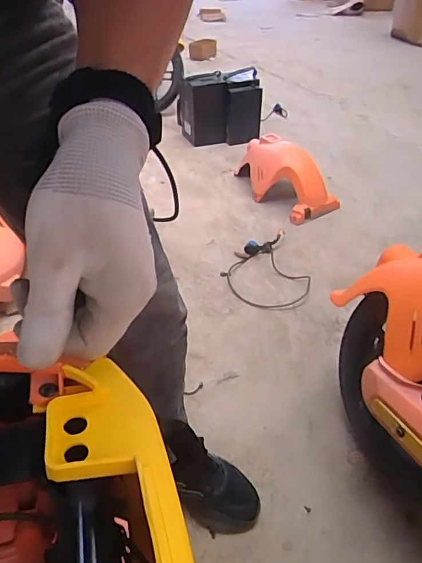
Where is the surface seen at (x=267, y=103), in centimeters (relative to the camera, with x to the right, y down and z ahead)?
(29.7, -94.2, 233.7)

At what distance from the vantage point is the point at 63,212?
0.719 ft

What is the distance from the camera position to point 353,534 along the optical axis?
2.370 ft

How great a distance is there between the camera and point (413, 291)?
2.125 feet

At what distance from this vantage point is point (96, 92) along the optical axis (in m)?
0.254

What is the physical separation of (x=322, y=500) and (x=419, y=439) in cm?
26.4

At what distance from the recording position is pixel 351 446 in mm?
845

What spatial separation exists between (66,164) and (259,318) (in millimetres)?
938

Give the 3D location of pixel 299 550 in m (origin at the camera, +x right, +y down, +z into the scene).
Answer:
(0.144, 0.434, 0.712)

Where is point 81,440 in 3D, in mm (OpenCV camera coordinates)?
(-63, 78, 216)

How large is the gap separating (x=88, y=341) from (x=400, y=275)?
22.36 inches

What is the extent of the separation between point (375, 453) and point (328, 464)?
8.7cm

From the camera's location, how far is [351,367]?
81.9cm

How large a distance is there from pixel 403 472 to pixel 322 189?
1.001 meters

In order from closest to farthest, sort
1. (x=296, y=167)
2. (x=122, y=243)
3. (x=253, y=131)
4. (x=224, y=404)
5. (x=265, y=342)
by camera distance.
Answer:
(x=122, y=243), (x=224, y=404), (x=265, y=342), (x=296, y=167), (x=253, y=131)

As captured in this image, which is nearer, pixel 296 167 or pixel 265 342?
pixel 265 342

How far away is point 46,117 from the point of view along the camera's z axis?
38.7 centimetres

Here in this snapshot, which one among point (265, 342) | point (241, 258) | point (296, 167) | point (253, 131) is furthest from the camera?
point (253, 131)

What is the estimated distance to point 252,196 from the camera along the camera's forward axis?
1.591 meters

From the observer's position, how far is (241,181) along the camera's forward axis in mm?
1692

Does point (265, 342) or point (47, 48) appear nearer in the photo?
point (47, 48)

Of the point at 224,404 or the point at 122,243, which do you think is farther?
the point at 224,404

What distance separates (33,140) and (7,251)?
0.823m
